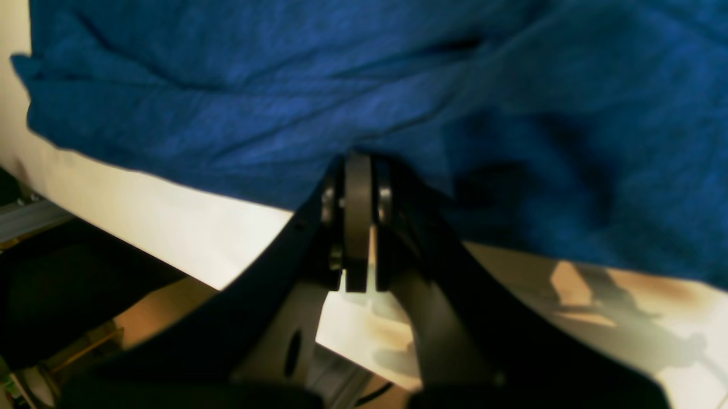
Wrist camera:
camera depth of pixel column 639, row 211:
9.0 cm
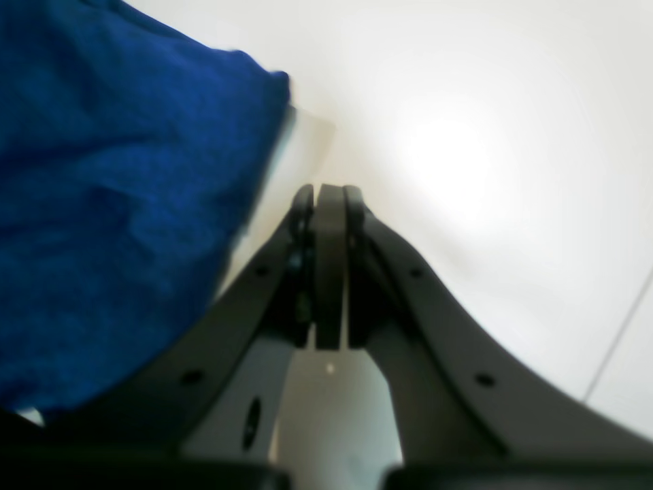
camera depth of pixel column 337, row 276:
9.4 cm
